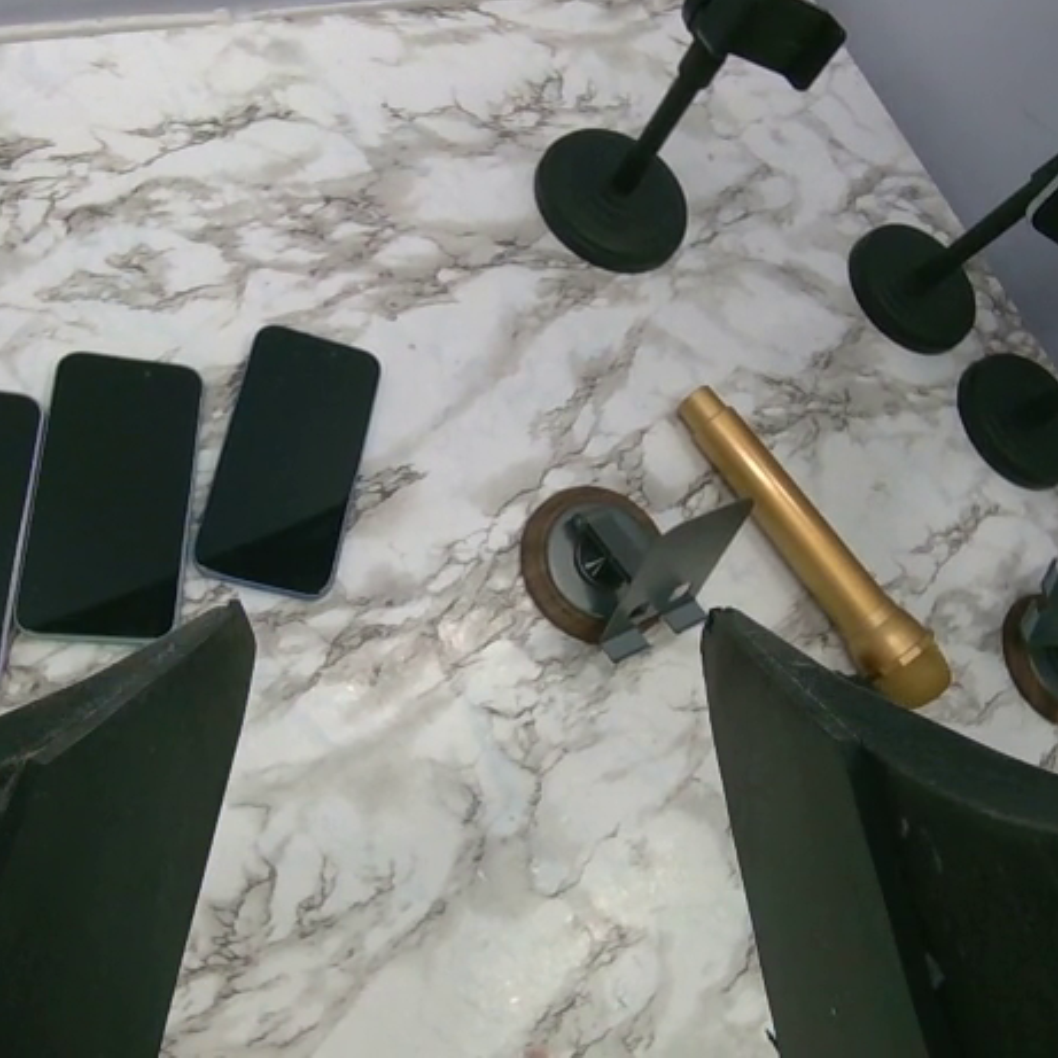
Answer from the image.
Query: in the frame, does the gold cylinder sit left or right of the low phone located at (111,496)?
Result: right
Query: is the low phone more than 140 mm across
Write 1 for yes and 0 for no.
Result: 0
